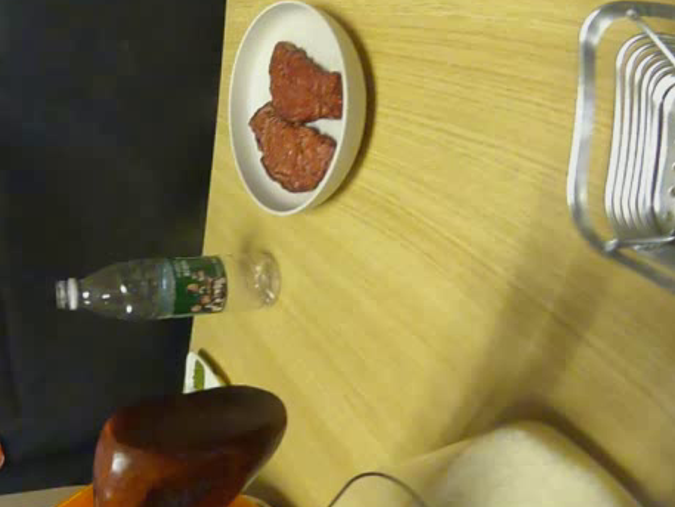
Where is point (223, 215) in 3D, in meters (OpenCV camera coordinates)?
(-0.146, -0.057, 0.600)

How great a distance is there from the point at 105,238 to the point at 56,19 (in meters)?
0.336

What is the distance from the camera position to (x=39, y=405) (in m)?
0.623

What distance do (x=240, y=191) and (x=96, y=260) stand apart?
233 millimetres

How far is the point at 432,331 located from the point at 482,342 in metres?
0.045

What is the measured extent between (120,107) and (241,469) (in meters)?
0.554

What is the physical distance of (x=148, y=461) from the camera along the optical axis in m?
0.070

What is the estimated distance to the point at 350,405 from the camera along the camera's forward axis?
394 millimetres

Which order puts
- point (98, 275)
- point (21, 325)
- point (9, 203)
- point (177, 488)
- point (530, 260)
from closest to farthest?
point (177, 488), point (530, 260), point (98, 275), point (9, 203), point (21, 325)

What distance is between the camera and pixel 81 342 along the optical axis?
0.622 meters

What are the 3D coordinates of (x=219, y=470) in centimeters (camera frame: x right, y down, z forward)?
(-1.8, 4.4, 7.5)

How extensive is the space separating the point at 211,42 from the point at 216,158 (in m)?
0.177

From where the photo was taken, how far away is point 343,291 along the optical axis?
15.65 inches

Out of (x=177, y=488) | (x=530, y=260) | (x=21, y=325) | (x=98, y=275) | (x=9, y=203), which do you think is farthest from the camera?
(x=21, y=325)

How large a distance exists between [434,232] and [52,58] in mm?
468

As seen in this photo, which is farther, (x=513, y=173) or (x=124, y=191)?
(x=124, y=191)

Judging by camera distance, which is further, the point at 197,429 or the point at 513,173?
the point at 513,173

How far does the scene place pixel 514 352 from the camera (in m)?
0.255

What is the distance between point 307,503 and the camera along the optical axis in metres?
0.448

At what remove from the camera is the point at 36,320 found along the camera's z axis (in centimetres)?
56.3

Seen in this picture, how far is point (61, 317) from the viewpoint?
0.584 metres

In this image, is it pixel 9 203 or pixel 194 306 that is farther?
pixel 9 203

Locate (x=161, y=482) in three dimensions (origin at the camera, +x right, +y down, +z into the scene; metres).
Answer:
(-0.027, 0.046, 0.070)
